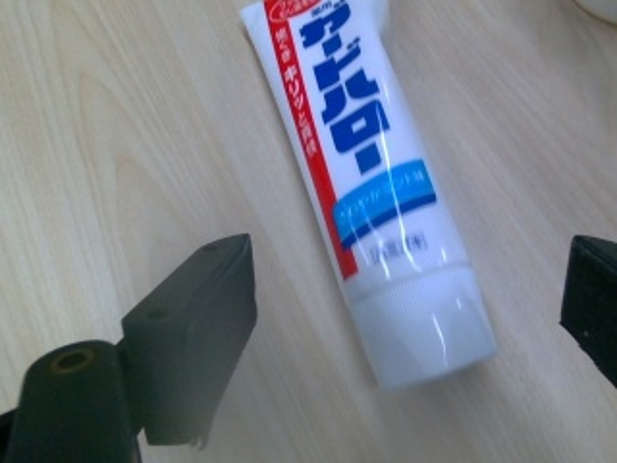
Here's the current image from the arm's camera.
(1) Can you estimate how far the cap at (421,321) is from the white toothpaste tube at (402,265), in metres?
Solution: 0.015 m
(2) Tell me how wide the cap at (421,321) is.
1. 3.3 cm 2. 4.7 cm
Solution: 1
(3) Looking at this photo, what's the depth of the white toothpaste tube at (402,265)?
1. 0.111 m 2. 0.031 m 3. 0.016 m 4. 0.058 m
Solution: 1
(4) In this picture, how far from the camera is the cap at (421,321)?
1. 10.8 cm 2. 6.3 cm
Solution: 1
